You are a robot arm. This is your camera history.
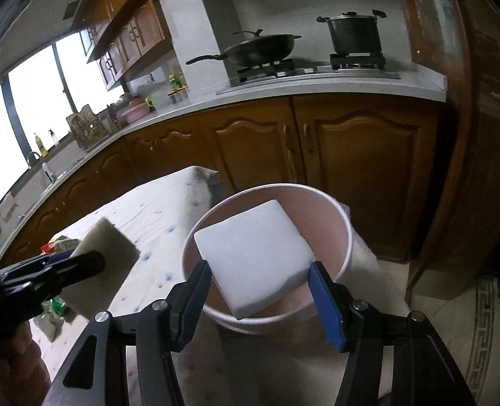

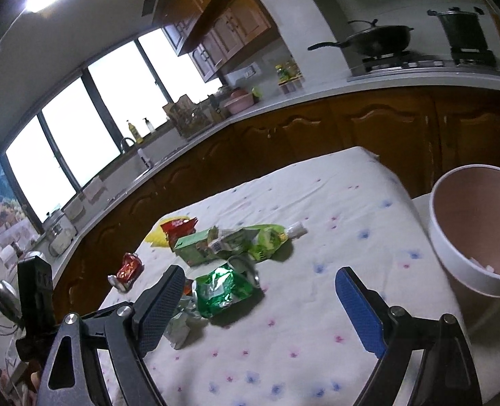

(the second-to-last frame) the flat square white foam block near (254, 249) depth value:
11.6 cm.
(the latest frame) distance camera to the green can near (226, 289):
22.4 cm.
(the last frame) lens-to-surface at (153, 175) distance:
130.2 cm.
